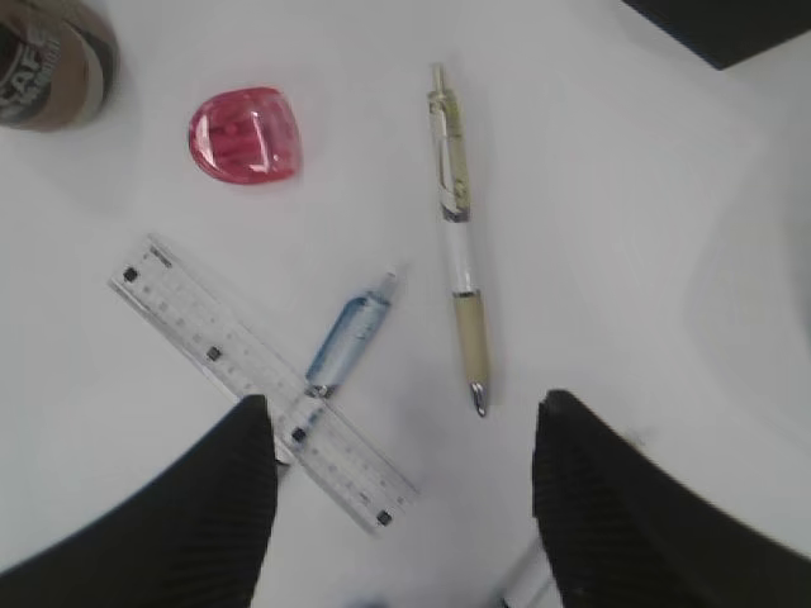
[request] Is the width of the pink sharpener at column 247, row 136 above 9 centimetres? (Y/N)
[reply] N.
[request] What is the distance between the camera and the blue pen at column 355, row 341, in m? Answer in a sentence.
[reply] The depth of the blue pen at column 355, row 341 is 0.269 metres.
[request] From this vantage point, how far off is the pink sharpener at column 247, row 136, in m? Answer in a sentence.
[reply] The camera is separated from the pink sharpener at column 247, row 136 by 0.252 metres.
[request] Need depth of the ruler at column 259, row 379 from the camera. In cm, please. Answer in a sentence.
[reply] In camera coordinates, the ruler at column 259, row 379 has a depth of 28.0 centimetres.
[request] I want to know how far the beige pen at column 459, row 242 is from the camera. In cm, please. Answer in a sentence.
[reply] The camera is separated from the beige pen at column 459, row 242 by 26.5 centimetres.
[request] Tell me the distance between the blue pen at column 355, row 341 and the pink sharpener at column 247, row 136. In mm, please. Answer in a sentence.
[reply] The distance separating the blue pen at column 355, row 341 and the pink sharpener at column 247, row 136 is roughly 96 millimetres.
